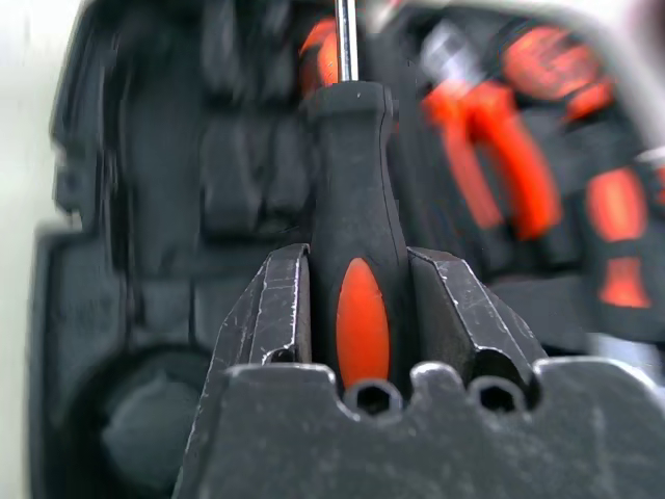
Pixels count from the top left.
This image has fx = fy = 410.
Prompt: In this picture, how far from the camera is pixel (217, 169)? Reply in plain English.
Response: The z-distance from the camera to pixel (217, 169) is 167 millimetres.

Prompt: camera to the black-and-orange handle at (355, 239) distance pls
Reply in plain English.
Response: From the viewpoint of this photo, the black-and-orange handle at (355, 239) is 86 millimetres away.

